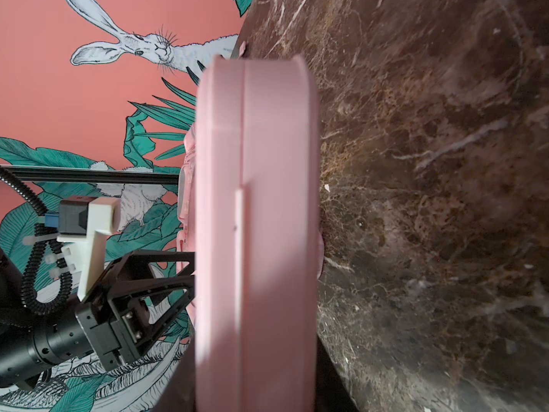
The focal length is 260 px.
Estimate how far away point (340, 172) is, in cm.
22.5
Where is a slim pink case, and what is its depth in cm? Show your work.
Pixel: (256, 194)
Edge pixels: (195, 234), (317, 234)
Size in pixels = 317 − 195 = 122 px
Real size ≈ 2.7 cm
Distance from the camera = focal length × real size ÷ size in pixels = 260 × 2.7 ÷ 122 = 5.8 cm
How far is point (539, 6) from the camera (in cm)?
11.5
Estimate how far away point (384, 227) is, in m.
0.185
